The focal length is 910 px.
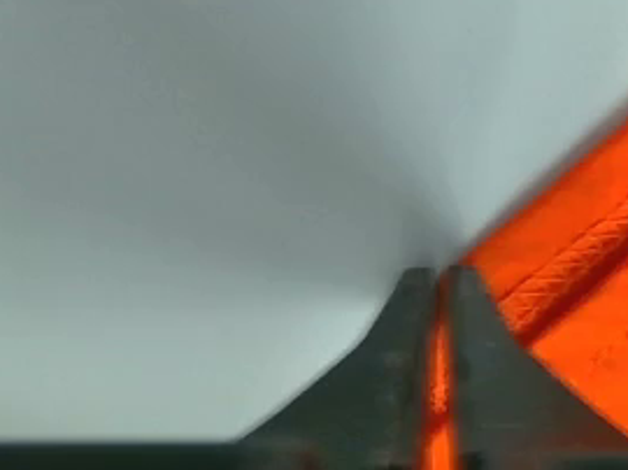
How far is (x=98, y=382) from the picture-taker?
166mm

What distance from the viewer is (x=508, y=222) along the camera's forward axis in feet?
0.481

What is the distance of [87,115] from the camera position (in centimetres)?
13.7

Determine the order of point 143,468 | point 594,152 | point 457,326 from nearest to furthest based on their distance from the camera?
point 143,468, point 457,326, point 594,152

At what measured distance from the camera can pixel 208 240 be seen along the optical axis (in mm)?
149

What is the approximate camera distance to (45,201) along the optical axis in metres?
0.145

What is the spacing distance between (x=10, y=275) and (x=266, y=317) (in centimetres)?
4.1

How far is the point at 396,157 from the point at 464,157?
0.034ft

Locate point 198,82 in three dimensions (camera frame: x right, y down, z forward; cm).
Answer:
(-1.6, -2.2, 13.4)

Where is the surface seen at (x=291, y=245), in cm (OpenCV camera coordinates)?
(-0.3, 0.2, 14.9)

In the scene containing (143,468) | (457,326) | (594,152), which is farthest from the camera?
(594,152)

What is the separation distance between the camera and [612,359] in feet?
0.517

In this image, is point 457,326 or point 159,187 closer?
point 457,326

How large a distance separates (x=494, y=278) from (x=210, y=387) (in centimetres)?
5.4

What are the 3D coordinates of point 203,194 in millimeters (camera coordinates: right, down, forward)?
(-17, -6, 144)

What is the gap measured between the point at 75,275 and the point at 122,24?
0.044 metres

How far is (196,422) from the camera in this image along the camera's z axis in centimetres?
17.0

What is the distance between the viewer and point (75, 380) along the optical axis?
165 millimetres

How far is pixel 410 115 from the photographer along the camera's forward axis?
0.443 feet

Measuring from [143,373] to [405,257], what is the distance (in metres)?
0.051

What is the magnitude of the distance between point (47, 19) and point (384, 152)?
0.051m

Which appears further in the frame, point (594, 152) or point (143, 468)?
point (594, 152)

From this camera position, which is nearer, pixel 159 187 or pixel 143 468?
pixel 143 468
